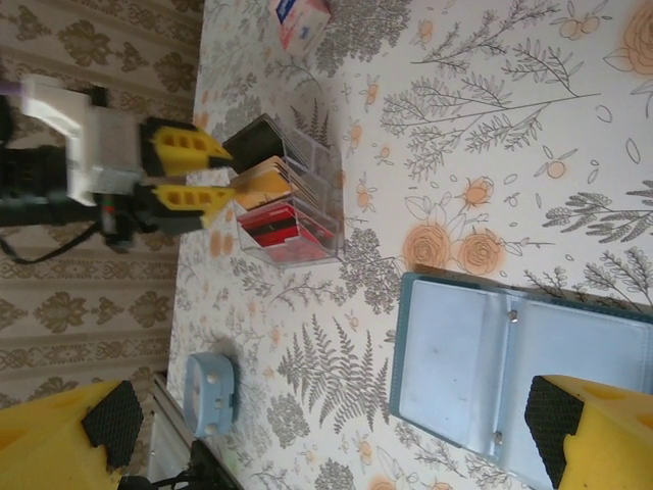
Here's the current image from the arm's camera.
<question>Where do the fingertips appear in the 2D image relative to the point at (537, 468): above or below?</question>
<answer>above</answer>
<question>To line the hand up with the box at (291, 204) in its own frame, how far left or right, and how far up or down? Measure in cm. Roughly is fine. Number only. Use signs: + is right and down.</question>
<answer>[-3, 4]</answer>
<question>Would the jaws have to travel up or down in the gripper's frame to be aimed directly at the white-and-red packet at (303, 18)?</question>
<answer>up</answer>
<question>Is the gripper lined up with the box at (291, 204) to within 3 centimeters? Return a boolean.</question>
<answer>false</answer>
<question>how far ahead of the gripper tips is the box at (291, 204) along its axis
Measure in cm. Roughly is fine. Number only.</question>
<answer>24</answer>
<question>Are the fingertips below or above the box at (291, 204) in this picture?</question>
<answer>below</answer>
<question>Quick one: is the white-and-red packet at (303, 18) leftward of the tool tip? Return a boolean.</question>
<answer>true</answer>
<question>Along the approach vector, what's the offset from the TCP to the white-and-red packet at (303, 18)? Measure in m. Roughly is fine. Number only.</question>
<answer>0.36</answer>
